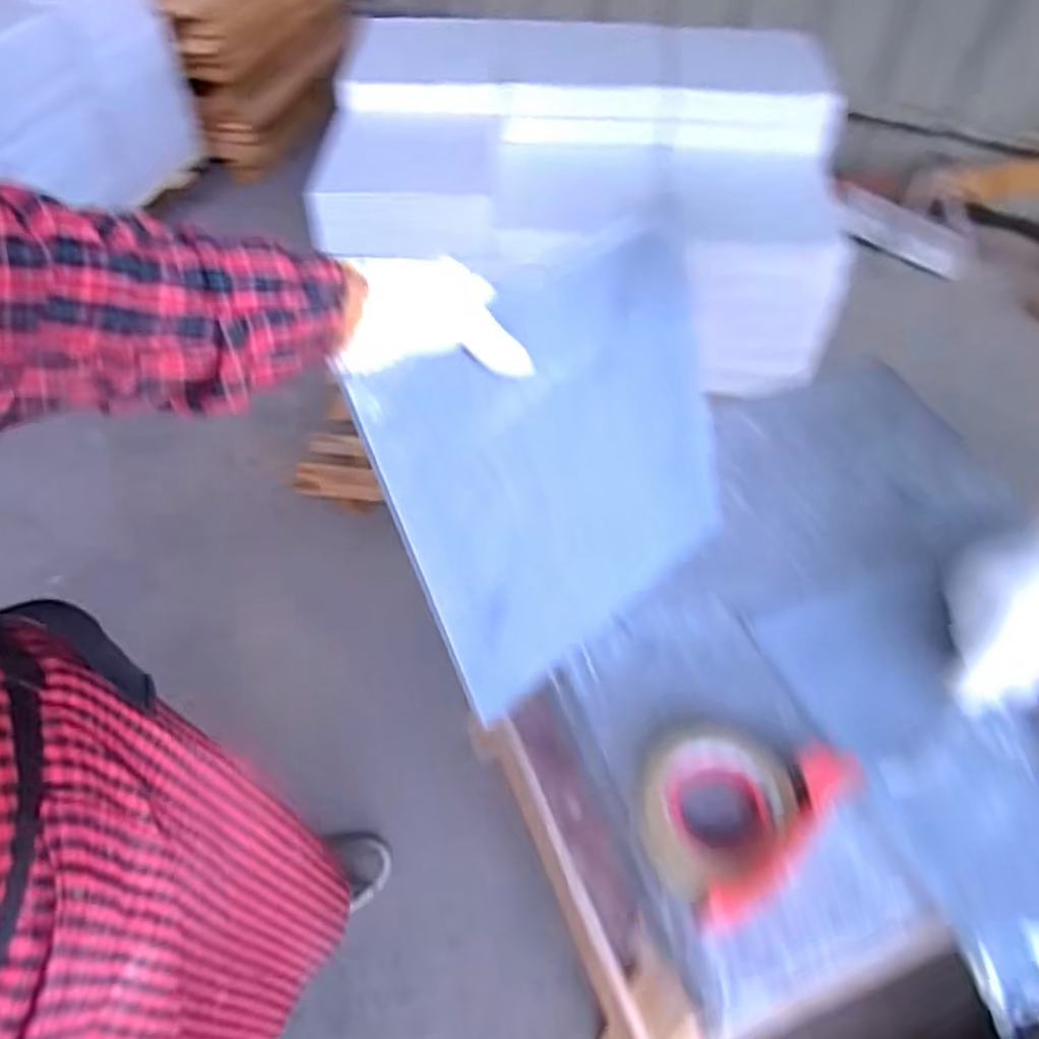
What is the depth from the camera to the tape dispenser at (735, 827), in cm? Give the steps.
Edges: (641, 777), (857, 777)
Physical size parallel to the image plane: about 15.3 cm
Size in pixels = 857 - 641 = 216 px
Focal length: about 800 px
Depth = focal length * physical size / size in pixels = 800 * 15.3 / 216 = 56.7 cm
